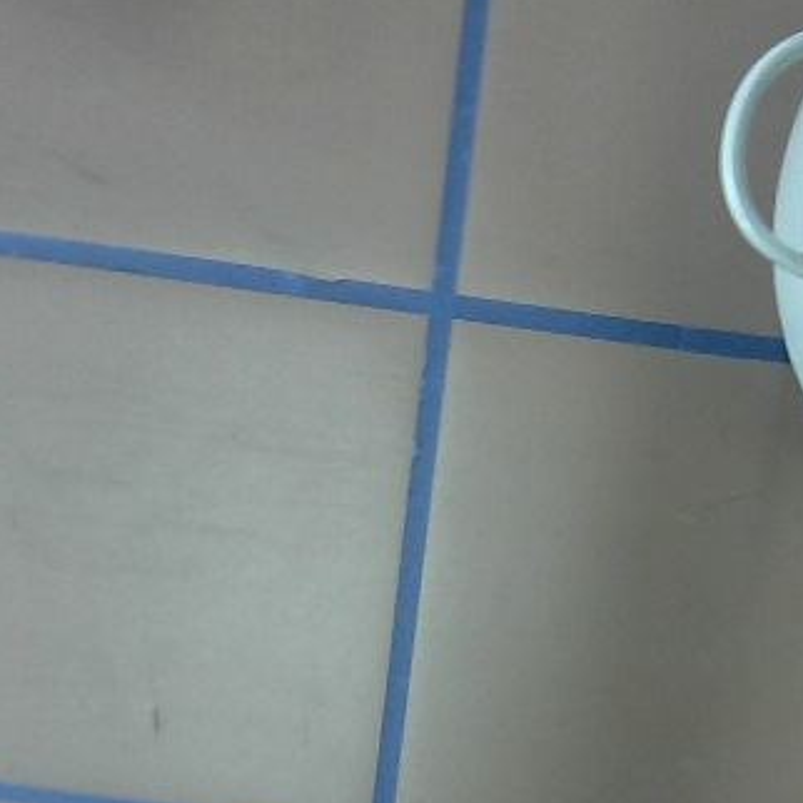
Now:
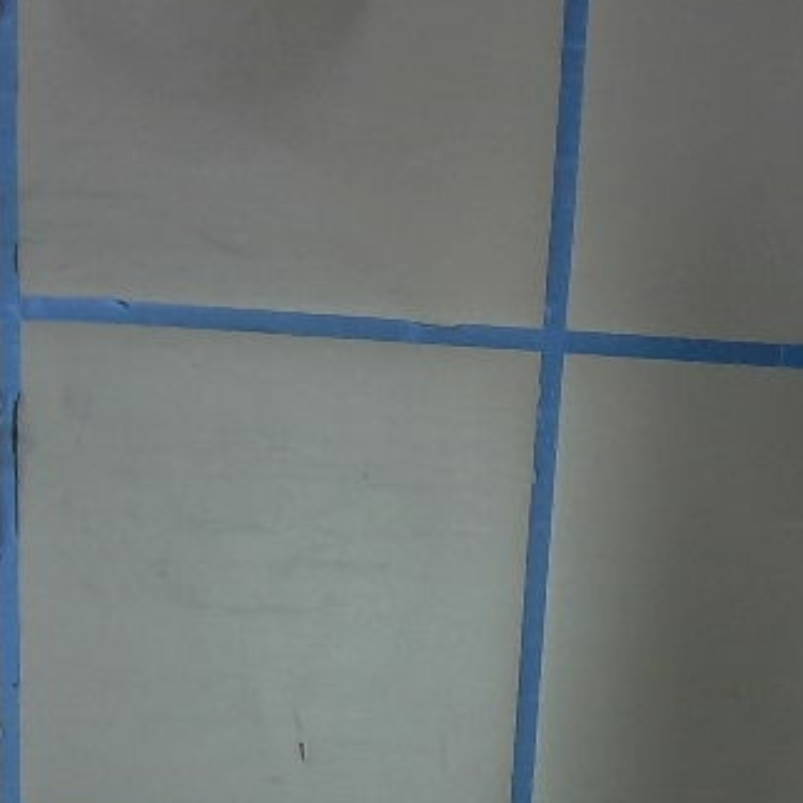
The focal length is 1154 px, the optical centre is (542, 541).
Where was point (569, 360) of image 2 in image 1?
[458, 326]
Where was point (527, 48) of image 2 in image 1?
out of view
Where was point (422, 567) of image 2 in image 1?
[291, 536]
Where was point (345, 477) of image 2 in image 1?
[212, 435]
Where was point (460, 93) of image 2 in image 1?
[354, 26]
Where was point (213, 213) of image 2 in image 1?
[79, 138]
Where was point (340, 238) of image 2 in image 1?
[217, 175]
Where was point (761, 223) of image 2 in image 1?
[671, 193]
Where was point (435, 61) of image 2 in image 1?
out of view
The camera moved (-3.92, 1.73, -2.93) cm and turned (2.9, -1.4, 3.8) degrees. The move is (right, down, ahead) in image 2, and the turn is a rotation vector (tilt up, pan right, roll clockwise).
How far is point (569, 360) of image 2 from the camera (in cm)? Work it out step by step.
Match in image 1: (458, 326)
Lens distortion: small
Without the rotation = (458, 326) rotated by (-2.9, 1.4, -3.8) degrees = (475, 391)
Parallax in x = 475 − 569 = -94 px
Pixels from centre = 475 − 542 = -67 px
Depth = (focal length × move right − pixels from centre × move ahead) ÷ parallax = (1154 × (-3.92) − (-67) × (-2.93)) ÷ (-94) = (-4523.68 − 196.31) ÷ (-94) = -4719.99 ÷ (-94) = 50.2 cm
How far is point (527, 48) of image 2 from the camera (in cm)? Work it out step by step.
Match in image 1: out of view, so can't triangulate
Estimated depth ≈ 48.2 cm
